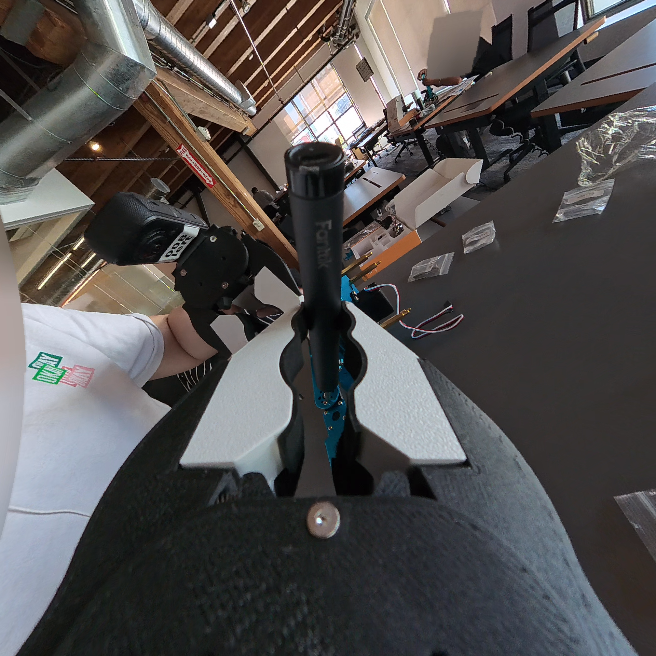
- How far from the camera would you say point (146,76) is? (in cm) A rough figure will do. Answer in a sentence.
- Point (146,76) appears at a camera distance of 211 cm.
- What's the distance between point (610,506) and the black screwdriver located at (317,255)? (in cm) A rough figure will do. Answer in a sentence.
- Going straight from point (610,506) to the black screwdriver located at (317,255) covers 19 cm.
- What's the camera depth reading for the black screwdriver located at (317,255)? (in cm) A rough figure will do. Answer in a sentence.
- From the lens, the black screwdriver located at (317,255) is about 10 cm away.
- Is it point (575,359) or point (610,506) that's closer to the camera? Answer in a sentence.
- Checking point (575,359) against point (610,506), the one with less depth is point (610,506).
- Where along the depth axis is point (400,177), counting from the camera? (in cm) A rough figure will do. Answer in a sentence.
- The distance from the camera to point (400,177) comes out to 205 cm.
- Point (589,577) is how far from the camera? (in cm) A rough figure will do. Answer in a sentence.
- Point (589,577) sits 13 cm from the camera.
